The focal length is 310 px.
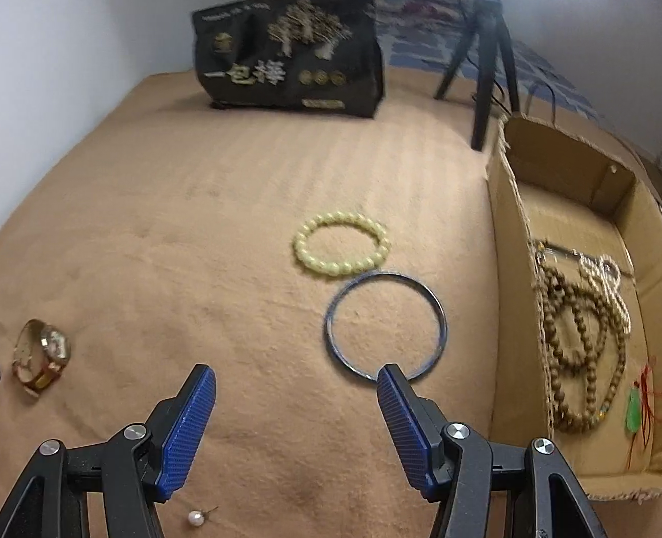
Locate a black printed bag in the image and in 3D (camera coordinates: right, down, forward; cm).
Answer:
(292,65), at (-3.7, -23.3, 30.3)

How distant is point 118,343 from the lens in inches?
6.73

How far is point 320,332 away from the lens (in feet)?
0.569

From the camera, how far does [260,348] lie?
16.9 cm

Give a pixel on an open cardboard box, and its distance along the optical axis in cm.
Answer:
[514, 275], 14.7 cm

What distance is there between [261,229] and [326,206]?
52 millimetres

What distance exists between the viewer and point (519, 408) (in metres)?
0.107

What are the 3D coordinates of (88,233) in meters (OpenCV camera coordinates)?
(-0.233, -0.039, 0.237)

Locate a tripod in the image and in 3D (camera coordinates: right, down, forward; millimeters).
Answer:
(485, 51), at (169, -228, 240)

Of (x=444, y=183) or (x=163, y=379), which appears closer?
(x=163, y=379)

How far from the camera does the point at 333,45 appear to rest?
10.79 inches

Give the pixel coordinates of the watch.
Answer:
(48, 351)

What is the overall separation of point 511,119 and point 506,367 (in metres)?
0.194

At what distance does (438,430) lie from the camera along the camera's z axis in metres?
0.076

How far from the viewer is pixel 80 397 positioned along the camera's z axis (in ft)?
0.482

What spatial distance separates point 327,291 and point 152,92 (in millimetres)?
542

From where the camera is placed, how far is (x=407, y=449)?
3.12 inches

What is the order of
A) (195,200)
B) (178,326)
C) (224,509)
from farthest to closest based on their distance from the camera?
(195,200)
(178,326)
(224,509)

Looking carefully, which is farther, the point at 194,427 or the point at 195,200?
the point at 195,200

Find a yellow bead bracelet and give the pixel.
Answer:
(302, 250)

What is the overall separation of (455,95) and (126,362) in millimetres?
493

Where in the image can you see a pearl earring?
(195, 518)

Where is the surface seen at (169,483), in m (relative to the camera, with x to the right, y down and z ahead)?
(-0.038, 0.053, 0.056)
